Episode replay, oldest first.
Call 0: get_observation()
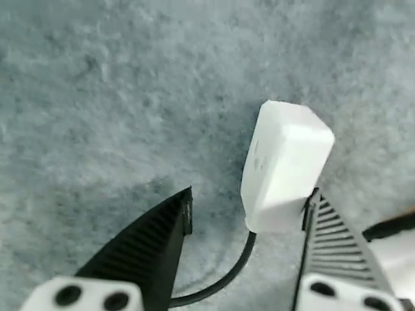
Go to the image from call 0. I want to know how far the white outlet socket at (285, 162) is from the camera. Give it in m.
0.102 meters
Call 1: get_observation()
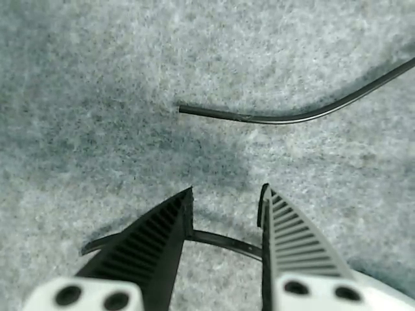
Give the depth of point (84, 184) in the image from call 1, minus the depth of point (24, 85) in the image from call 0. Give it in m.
0.028 meters
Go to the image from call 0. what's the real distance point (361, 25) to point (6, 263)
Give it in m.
0.197 meters
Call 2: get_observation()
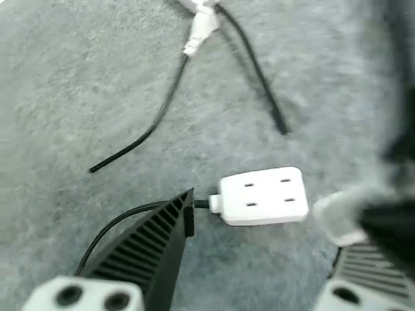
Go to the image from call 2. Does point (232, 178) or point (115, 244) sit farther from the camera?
point (232, 178)
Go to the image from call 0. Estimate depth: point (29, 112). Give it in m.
0.113 meters
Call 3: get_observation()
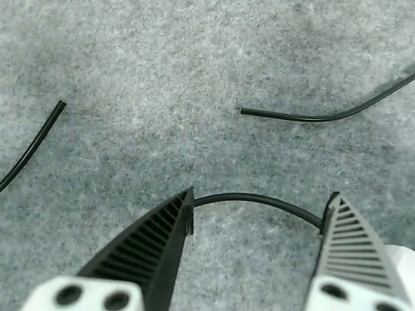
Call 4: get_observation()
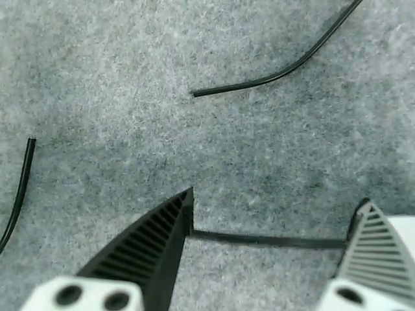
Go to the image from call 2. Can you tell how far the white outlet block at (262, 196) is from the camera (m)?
0.173 meters
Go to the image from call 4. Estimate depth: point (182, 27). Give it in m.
0.181 meters
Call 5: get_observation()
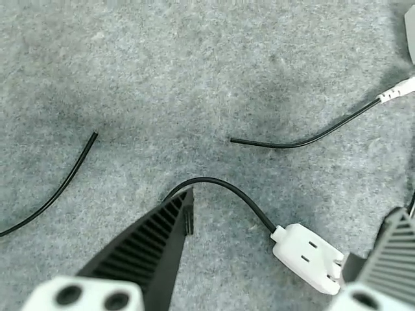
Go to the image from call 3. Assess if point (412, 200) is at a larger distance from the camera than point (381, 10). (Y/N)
N
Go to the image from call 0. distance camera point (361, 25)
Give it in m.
0.107 meters
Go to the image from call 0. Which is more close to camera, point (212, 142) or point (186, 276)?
point (212, 142)
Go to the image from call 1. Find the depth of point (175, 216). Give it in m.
0.111 meters
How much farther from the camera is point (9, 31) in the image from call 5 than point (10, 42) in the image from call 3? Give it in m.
0.066 meters
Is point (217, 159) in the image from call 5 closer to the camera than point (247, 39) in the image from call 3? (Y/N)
N
